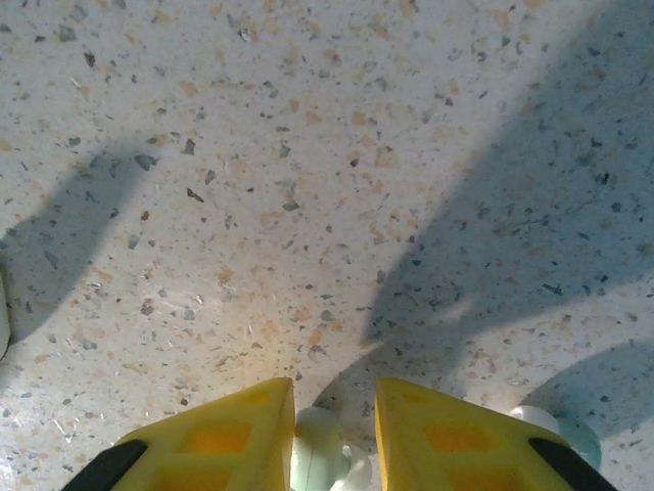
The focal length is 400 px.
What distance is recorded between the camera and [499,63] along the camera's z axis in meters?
0.079

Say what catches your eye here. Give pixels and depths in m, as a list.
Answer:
- earbud [319,440]: 0.091 m

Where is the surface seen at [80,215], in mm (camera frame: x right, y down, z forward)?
(-54, -8, 87)

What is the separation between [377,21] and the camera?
76mm

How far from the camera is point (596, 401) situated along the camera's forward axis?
10.6 cm

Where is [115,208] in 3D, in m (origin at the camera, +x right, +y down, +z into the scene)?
(-0.046, -0.009, 0.087)

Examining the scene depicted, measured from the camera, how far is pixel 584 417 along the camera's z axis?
0.107m

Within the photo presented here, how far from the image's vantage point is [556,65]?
7.9 centimetres

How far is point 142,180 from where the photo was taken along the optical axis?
85 mm

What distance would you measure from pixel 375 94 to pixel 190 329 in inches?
2.68

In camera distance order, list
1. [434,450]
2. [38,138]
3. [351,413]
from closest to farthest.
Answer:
[434,450], [38,138], [351,413]

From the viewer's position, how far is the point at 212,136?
0.082 meters

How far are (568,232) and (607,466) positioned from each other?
74 mm

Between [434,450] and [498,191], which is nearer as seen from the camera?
[434,450]

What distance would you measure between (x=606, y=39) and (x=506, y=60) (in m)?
0.020

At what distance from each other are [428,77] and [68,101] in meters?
0.072

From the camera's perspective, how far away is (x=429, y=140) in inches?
3.29

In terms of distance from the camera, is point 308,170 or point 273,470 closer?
point 273,470
